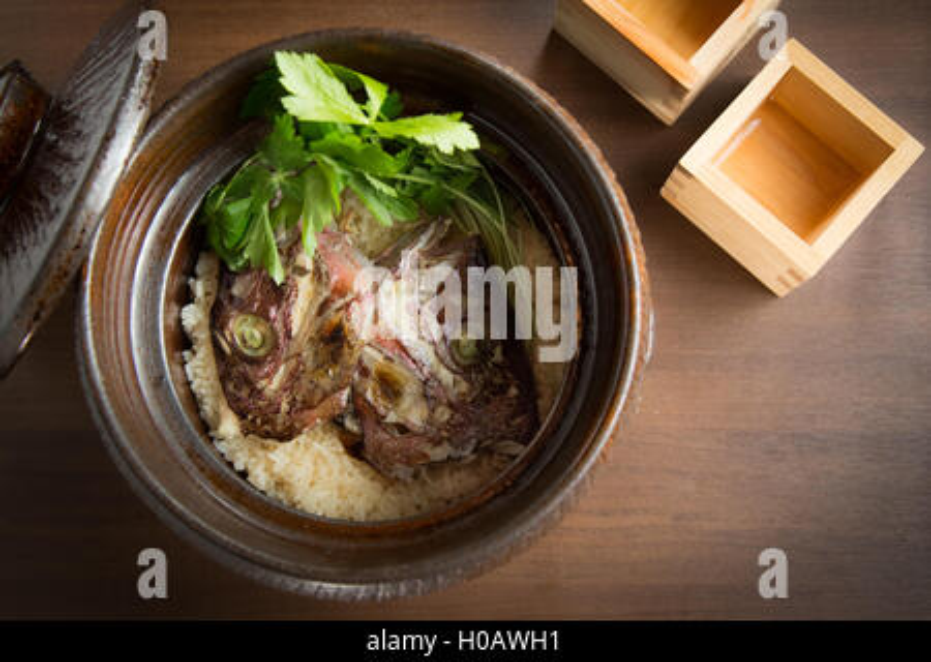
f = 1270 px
<question>What's the depth to the dark glazed pot?</question>
<answer>0.543m</answer>
<question>Need depth of the parsley sprig from the camera.</question>
<answer>0.531m</answer>
<question>Say which is nearer to the lens: the point at [847, 449] or the pot rim.</question>
<answer>the pot rim</answer>
<question>Is it more than 0.3m from the camera to the wooden box at [791, 170]?</question>
<answer>yes</answer>
<question>What's the distance from my viewpoint to the green celery leaf at [431, 131]?</question>
<answer>0.518m</answer>
<question>From where this photo was taken, how far away is the point at [872, 44]?</question>
<answer>0.611m</answer>
